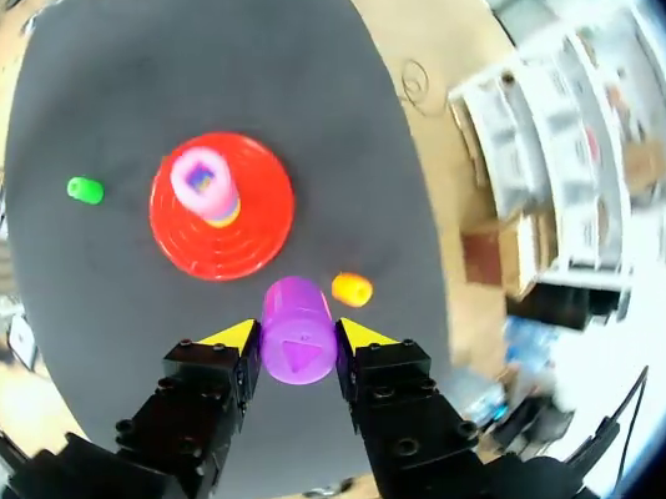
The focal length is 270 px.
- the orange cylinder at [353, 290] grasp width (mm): 39
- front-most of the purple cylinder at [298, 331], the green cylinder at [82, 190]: purple cylinder
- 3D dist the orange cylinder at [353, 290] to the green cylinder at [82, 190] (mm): 339
